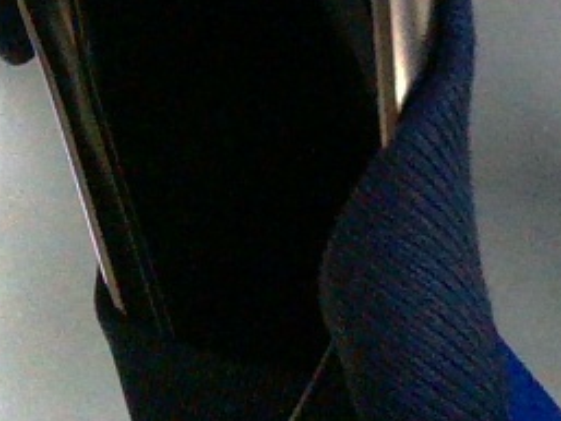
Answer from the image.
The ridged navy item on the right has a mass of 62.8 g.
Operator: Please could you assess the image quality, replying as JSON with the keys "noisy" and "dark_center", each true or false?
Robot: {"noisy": true, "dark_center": true}
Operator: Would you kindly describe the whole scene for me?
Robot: Dark navy ribbed fabric curves up the right side of the view, with more dark material along the bottom and a very dark area in the middle. Thin, shiny, metallic-looking edges run down from the top on both sides, and a plain grey surface lies behind. A bit of brighter blue shows in the lower right corner.
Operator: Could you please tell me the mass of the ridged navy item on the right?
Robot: It is 62.8 g.
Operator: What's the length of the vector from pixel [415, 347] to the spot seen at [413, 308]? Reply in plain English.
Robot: Taking depth into account, pixel [415, 347] and the spot seen at [413, 308] are 0.3 centimetres apart.
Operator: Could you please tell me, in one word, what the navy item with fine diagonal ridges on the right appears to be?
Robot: Fabric
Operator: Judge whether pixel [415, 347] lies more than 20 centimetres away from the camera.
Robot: no
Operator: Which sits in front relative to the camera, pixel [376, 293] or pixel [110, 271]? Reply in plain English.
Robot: When pixel [376, 293] and pixel [110, 271] are compared by distance to the camera, the closer is pixel [376, 293].
